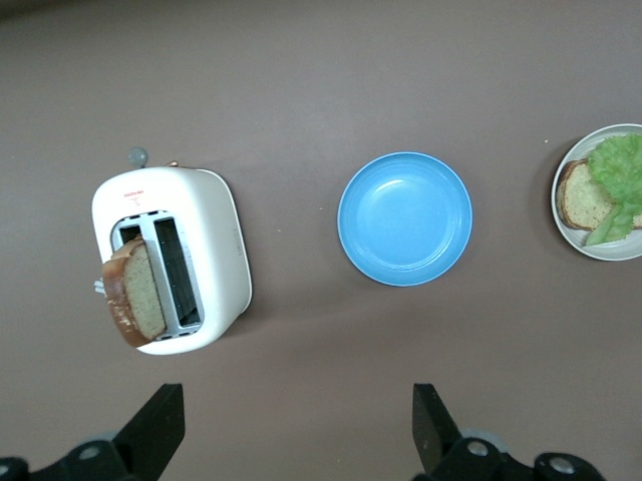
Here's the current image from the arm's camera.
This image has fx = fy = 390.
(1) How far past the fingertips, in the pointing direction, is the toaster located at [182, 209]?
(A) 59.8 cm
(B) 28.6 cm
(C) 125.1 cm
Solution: B
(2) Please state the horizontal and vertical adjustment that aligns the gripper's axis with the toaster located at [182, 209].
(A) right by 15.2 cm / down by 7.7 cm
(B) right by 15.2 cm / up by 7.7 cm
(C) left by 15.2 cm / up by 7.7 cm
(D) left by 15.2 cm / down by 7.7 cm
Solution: C
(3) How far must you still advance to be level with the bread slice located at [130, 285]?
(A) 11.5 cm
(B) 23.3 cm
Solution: B
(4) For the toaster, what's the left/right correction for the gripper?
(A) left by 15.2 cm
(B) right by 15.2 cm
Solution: A
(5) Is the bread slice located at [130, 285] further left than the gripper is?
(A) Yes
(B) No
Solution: A
